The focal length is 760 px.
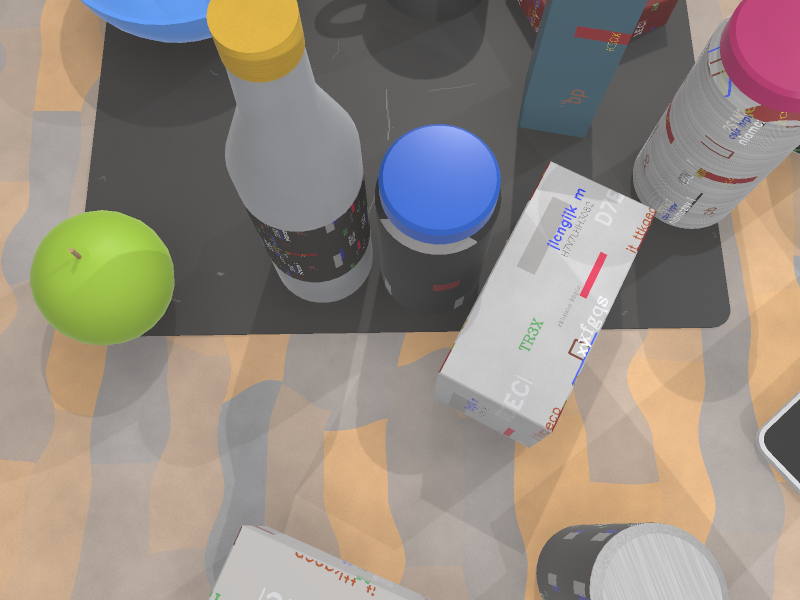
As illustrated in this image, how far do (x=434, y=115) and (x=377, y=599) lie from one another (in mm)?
299

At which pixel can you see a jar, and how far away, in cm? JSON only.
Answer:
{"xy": [436, 216], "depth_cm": 34.0}

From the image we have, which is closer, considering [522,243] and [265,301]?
[522,243]

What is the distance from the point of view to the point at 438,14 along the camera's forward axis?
51.2cm

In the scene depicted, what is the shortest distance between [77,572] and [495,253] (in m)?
0.300

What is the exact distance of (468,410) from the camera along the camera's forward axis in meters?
0.424

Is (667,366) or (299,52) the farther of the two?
(667,366)

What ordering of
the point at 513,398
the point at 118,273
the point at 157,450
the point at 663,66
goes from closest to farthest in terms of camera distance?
the point at 513,398 < the point at 118,273 < the point at 157,450 < the point at 663,66

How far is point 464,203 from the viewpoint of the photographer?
0.341 m

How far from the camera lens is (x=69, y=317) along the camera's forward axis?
40.0 cm

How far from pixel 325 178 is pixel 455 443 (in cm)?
18.9

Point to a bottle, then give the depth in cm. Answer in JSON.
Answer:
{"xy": [292, 152], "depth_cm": 30.3}

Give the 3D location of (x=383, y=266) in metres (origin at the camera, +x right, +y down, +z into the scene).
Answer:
(-0.009, -0.019, 0.427)

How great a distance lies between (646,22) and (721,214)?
0.473 ft

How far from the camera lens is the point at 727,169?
394 millimetres

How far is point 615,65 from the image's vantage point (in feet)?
1.363

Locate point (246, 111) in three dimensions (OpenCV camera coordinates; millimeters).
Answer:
(-57, -70, 285)

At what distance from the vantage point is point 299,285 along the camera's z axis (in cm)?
43.6

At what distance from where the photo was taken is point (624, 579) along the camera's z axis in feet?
0.956
